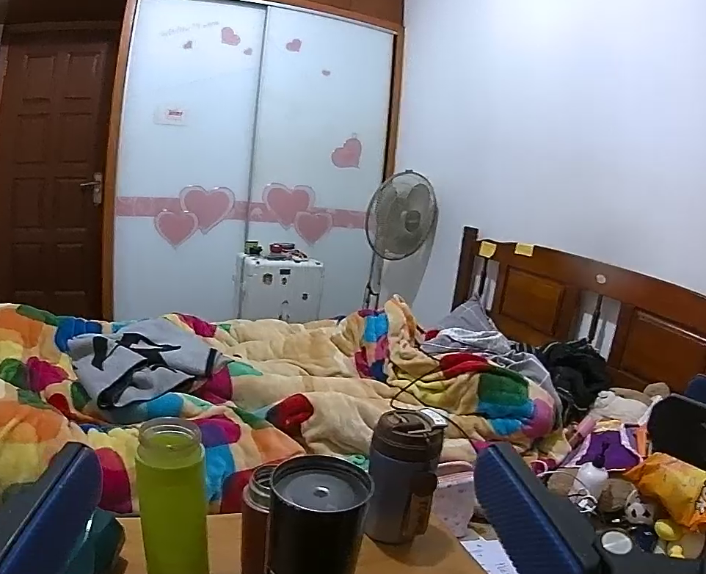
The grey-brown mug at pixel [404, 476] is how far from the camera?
approximately 0.46 m
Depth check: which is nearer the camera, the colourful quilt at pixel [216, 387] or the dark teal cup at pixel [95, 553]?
the dark teal cup
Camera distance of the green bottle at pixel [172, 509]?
approximately 0.32 m
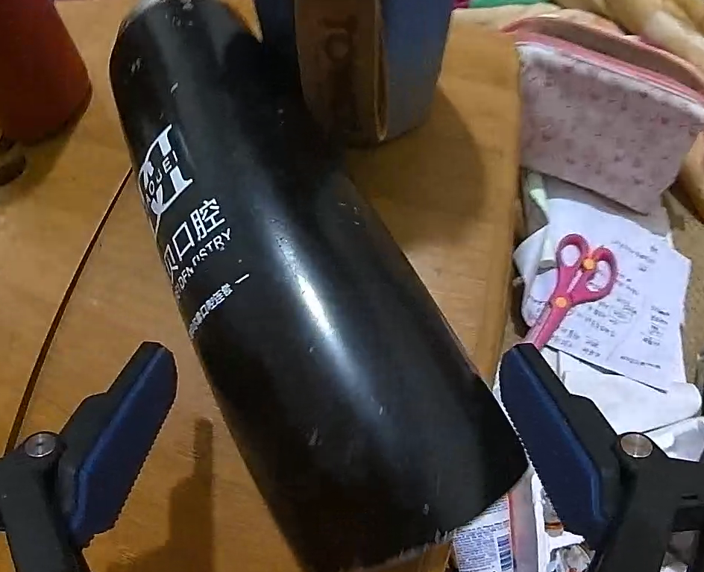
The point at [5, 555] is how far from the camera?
approximately 0.12 m
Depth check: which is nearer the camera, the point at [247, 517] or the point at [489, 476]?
the point at [489, 476]
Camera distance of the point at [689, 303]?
approximately 0.34 m
